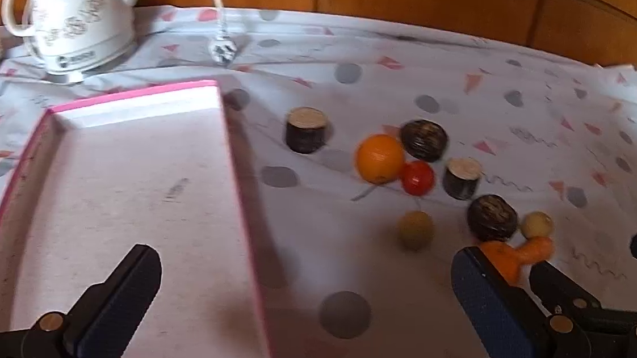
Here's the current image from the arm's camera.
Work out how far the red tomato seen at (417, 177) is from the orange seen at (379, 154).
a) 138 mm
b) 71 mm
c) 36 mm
c
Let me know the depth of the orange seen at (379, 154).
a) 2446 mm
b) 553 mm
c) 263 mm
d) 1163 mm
c
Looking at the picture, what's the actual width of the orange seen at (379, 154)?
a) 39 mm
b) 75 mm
a
